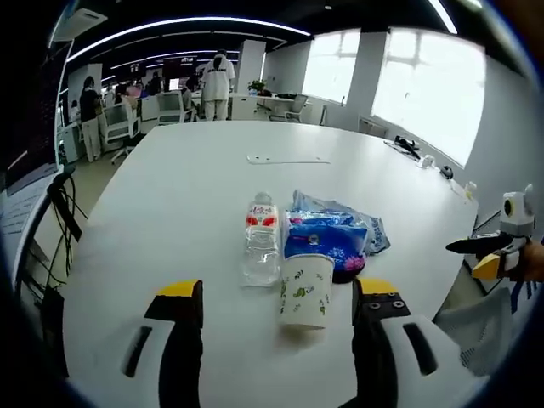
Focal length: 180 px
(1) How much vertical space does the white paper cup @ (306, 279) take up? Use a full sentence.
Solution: The white paper cup @ (306, 279) rises 7.1 centimeters from the table.
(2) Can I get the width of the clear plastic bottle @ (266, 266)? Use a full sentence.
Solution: The clear plastic bottle @ (266, 266) is roughly 4.4 centimeters across.
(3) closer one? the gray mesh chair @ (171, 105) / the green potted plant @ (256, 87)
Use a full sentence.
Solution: Of the gray mesh chair @ (171, 105) and the green potted plant @ (256, 87), nearest the camera position is the gray mesh chair.
